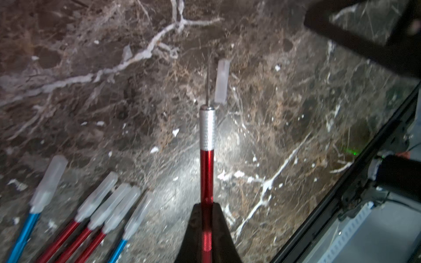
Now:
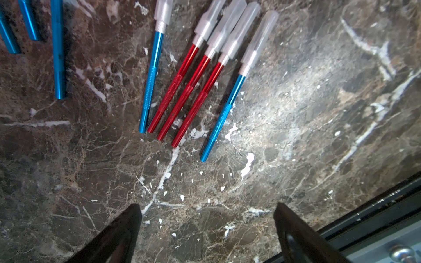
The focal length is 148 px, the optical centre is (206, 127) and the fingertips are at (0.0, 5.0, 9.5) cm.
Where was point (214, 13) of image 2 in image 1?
[99, 197]
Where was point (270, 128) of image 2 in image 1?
out of view
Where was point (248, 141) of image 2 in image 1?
out of view
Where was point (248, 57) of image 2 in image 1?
[130, 227]
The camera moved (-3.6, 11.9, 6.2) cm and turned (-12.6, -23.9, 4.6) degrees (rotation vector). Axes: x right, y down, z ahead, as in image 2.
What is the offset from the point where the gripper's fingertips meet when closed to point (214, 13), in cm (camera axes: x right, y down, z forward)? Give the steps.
Match in image 1: (99, 197)
Lens distortion: small, but non-square pixels can throw off triangulation
Depth ≈ 12.0 cm
Right of the camera ≈ 0.6 cm
Down from the camera ≈ -8.7 cm
Offset = (right, down, depth) − fingertips = (0.6, -8.7, 12.0) − (0.0, 5.0, 9.5) = (0.6, -13.7, 2.5) cm
Would closing now pinch that exact spot? no
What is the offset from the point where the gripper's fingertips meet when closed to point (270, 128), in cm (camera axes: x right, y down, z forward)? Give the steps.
Match in image 1: out of view, so can't triangulate
Depth ≈ 15.6 cm
Right of the camera = (x − centre x) × depth ÷ focal length = (270 − 206) × 15.6 ÷ 148 = 6.7 cm
Down from the camera = (y − centre y) × depth ÷ focal length = (128 − 127) × 15.6 ÷ 148 = 0.1 cm
Offset = (right, down, depth) − fingertips = (6.7, 0.1, 15.6) − (0.0, 5.0, 9.5) = (6.7, -4.9, 6.1) cm
Would closing now pinch that exact spot? no
